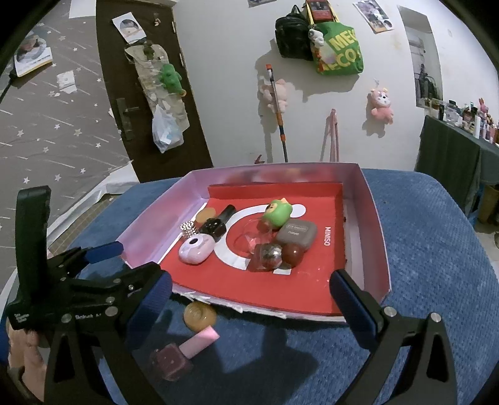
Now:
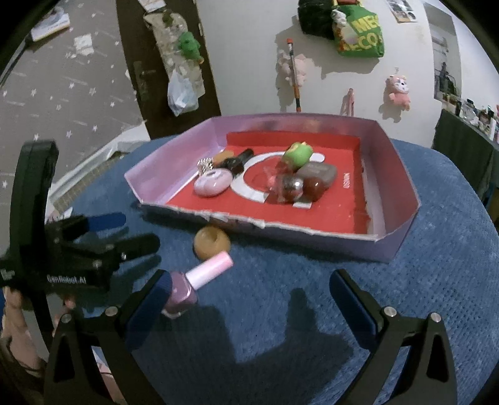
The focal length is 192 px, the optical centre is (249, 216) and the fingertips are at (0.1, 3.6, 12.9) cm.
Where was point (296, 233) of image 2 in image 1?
[271, 316]
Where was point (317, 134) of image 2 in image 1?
[298, 184]
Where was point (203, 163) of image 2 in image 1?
[186, 227]
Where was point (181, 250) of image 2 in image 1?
[173, 320]
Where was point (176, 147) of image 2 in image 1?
[160, 205]
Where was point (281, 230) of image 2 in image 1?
[258, 313]
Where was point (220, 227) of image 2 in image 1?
[205, 302]
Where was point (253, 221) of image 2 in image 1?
[232, 307]
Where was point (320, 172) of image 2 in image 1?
[300, 234]
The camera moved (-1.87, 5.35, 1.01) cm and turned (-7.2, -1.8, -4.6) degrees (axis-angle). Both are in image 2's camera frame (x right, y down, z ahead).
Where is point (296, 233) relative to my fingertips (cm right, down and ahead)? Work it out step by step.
In image 1: (271, 316)
Lens distortion: too large to triangulate
Depth by eye ≈ 14.5 cm
Right of the camera = (x − centre x) × depth ÷ focal length = (296 − 249) × 14.5 ÷ 192 = 3.5 cm
Down from the camera = (y − centre y) × depth ÷ focal length = (233 − 216) × 14.5 ÷ 192 = 1.3 cm
Offset = (right, down, depth) − fingertips = (3.5, 1.3, 14.5) − (0.1, 3.6, 12.9) = (3.4, -2.3, 1.6) cm
Between the fingers? no
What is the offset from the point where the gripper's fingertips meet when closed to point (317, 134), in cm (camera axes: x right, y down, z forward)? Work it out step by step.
In image 1: (298, 184)
Lens distortion: too large to triangulate
Depth by eye ≈ 28.7 cm
Right of the camera ≈ 11.4 cm
Down from the camera ≈ -13.8 cm
Offset = (right, down, depth) − fingertips = (11.4, -13.8, 28.7) − (0.1, 3.6, 12.9) = (11.3, -17.4, 15.8) cm
Between the fingers? no
